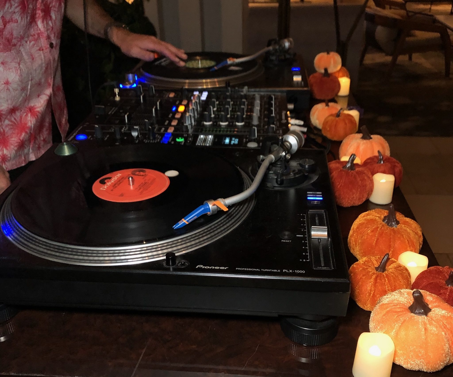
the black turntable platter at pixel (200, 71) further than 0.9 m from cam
yes
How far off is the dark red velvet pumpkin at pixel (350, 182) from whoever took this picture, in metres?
1.15 m
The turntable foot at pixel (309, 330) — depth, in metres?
0.91 m
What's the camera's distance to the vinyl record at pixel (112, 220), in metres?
0.94 m
